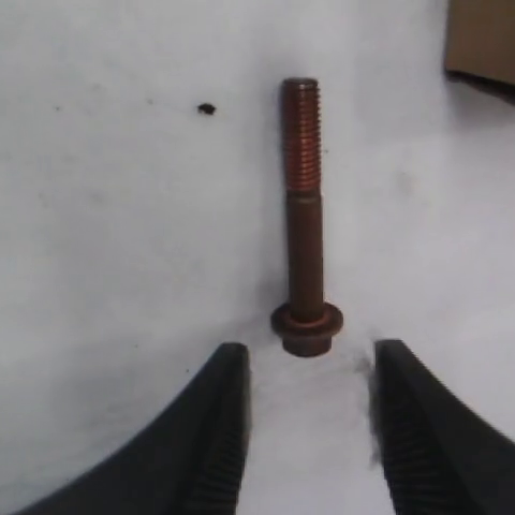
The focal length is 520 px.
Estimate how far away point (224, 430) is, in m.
0.091
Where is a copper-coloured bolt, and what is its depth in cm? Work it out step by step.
Location: (306, 230)
Edges: (306, 78), (306, 356)
Span in the image = 356 - 78 = 278 px
Physical span ≈ 7.4 cm
Depth = focal length * physical span / span in the image = 520 * 7.4 / 278 = 13.8 cm
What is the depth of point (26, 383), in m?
0.131
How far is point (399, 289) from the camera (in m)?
0.175
